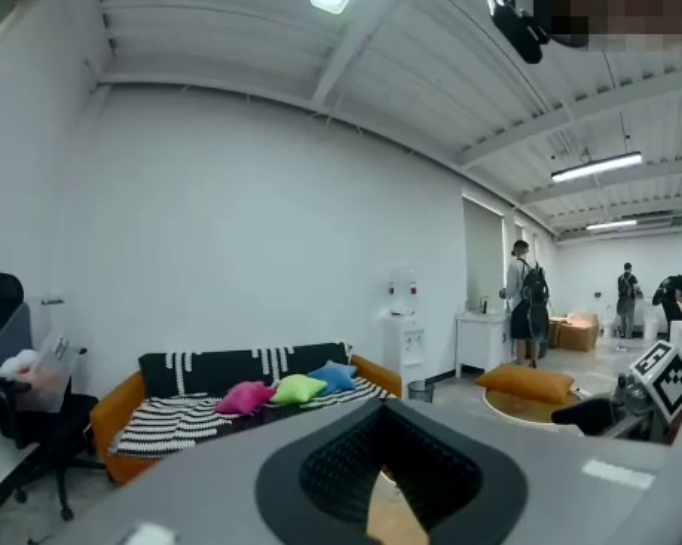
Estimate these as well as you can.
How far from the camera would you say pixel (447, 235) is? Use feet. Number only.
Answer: 8.5
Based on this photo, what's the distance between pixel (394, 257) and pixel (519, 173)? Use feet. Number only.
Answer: 8.6
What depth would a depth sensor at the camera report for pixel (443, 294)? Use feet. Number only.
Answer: 8.0
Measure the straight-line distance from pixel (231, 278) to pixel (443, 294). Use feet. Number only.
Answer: 7.2
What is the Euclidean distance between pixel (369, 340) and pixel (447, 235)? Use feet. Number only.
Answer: 5.4
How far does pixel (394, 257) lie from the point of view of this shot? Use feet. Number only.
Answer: 7.2
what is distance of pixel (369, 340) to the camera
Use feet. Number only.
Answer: 6.5
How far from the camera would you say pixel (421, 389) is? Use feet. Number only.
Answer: 5.6
